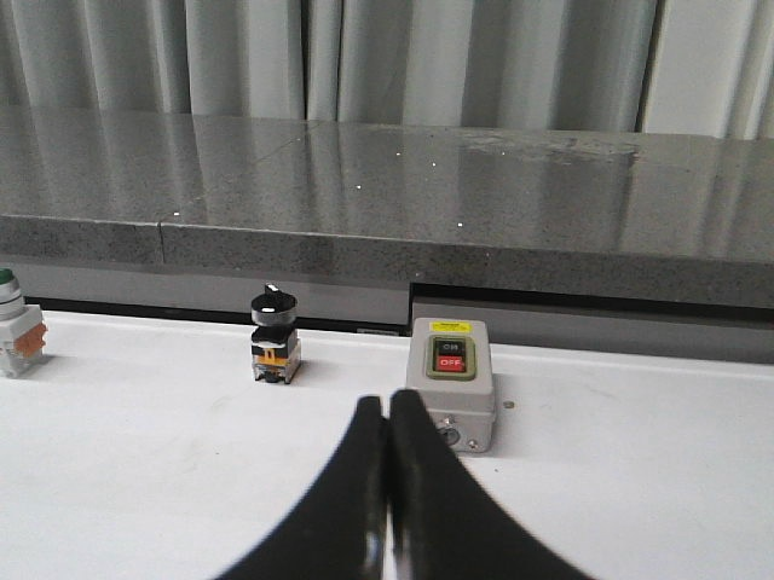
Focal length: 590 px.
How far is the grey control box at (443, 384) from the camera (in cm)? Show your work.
Real size ≈ 5.6 cm
Edges: (406, 384), (495, 384)
Size in the image = 495 − 406 = 89 px
Distance = focal length × real size ÷ size in the image = 590 × 5.6 ÷ 89 = 37.1 cm
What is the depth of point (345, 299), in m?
0.543
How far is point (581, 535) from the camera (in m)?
0.335
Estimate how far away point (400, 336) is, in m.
0.549
